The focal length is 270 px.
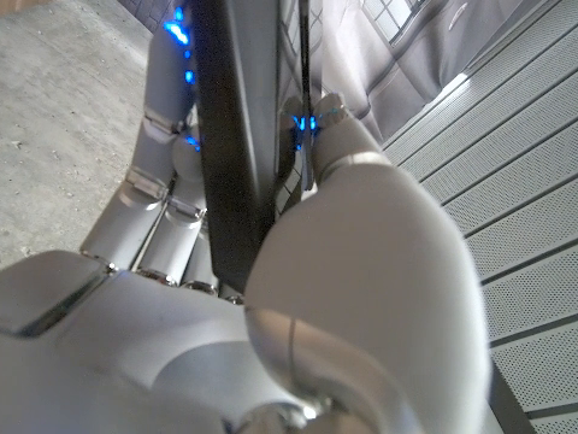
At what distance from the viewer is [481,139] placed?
144.8 centimetres

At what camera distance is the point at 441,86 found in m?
0.776

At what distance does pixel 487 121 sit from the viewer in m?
1.464

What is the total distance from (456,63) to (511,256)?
0.767 meters

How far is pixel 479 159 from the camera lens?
1.406 metres

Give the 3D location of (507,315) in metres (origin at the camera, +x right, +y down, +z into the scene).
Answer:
(0.801, 0.342, 1.136)

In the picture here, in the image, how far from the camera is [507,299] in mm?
1145

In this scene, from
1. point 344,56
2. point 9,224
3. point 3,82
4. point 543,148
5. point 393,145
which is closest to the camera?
point 9,224

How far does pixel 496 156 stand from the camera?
1360mm

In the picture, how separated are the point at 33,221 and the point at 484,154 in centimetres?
165.6

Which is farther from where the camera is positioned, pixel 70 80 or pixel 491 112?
pixel 491 112

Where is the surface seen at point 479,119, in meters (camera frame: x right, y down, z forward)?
(0.915, -0.437, 1.490)

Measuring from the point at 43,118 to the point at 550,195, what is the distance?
154.2 centimetres

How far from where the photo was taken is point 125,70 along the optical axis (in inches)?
20.69

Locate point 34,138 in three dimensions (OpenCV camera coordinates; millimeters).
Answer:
(-329, -95, 299)

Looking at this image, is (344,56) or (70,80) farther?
(344,56)

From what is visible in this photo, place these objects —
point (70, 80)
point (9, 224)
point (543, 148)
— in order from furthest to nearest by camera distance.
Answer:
point (543, 148) > point (70, 80) > point (9, 224)

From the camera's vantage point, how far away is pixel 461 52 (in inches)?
28.84

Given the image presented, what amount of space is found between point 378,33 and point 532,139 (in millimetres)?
1011

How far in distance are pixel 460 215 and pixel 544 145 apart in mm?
366

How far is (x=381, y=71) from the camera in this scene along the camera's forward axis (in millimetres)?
723

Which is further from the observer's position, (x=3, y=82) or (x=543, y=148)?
(x=543, y=148)

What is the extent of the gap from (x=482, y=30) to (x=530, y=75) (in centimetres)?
96.4
